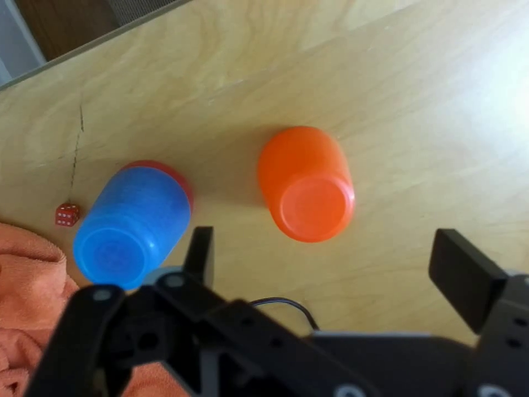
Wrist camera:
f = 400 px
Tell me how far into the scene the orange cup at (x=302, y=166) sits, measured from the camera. approximately 26.1 centimetres
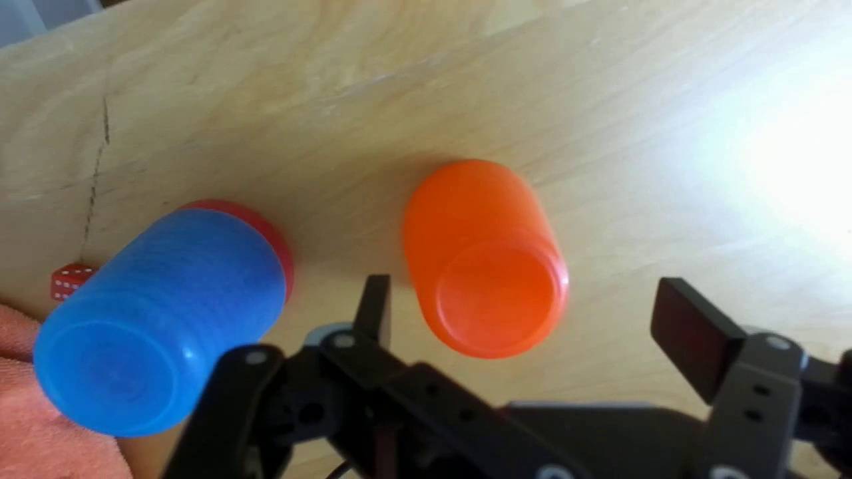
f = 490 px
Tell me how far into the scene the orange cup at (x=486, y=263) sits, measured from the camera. approximately 17.0 centimetres
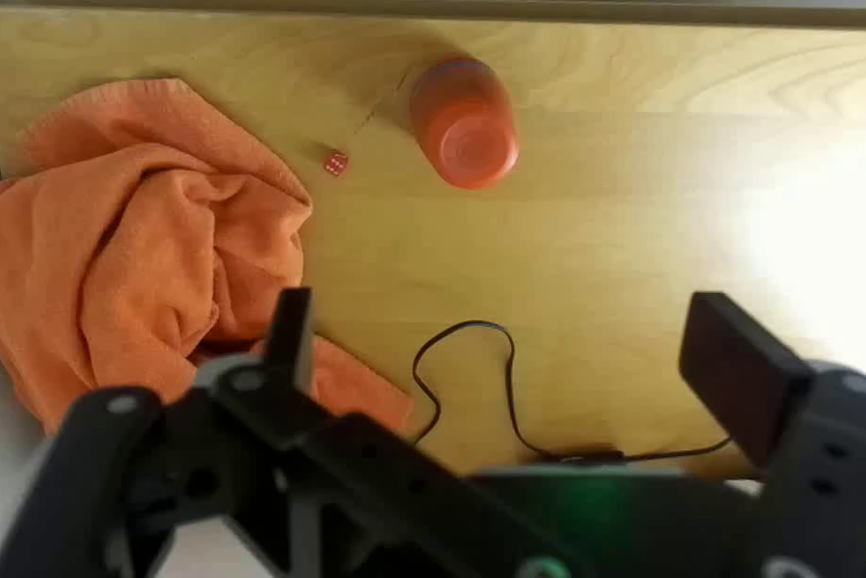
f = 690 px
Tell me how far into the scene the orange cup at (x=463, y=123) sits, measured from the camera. approximately 43.8 centimetres
